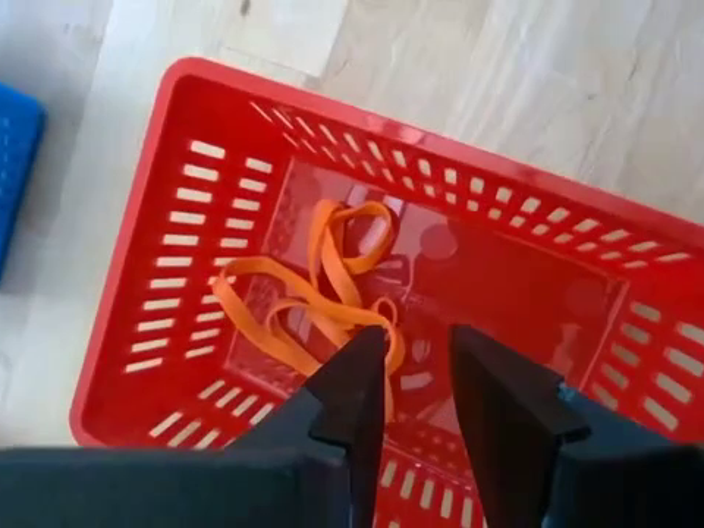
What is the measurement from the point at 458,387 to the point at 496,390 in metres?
0.021

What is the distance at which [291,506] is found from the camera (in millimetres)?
37

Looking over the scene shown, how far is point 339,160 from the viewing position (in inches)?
6.18

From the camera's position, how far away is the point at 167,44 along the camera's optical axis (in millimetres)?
186

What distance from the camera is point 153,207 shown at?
131mm

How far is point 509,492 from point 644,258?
81 mm

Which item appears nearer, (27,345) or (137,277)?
(137,277)

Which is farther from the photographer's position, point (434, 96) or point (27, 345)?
point (27, 345)

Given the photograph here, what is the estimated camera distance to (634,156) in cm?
14.6

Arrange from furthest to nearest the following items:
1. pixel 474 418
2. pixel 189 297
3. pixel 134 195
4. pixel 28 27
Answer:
pixel 28 27
pixel 189 297
pixel 134 195
pixel 474 418

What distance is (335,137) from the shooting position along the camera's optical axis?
0.127 meters

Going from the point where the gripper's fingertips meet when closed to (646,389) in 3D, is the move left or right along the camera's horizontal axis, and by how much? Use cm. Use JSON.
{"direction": "right", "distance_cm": 6.4}

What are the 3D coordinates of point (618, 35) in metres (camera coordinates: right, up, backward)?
(0.083, 0.071, -0.145)

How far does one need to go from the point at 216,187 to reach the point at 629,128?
0.131 metres

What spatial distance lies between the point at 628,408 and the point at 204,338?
13.8 cm

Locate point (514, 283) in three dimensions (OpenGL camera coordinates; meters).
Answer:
(0.054, -0.007, -0.156)

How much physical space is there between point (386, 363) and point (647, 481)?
12.1 centimetres

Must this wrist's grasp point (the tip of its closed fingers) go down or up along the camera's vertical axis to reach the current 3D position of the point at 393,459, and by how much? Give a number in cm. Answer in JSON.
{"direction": "down", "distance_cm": 4.9}

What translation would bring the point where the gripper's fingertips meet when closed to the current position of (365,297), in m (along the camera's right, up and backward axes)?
(-0.009, 0.008, -0.061)

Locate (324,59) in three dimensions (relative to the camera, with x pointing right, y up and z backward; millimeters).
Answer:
(-10, 73, -170)

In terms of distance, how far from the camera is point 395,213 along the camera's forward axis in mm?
165

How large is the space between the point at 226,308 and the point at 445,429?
0.285 feet

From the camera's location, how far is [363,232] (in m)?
0.169

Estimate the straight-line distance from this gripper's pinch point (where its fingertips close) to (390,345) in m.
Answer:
0.051

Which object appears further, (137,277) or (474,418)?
(137,277)

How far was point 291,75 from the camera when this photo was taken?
174 mm

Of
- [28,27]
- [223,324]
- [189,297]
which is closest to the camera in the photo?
[189,297]
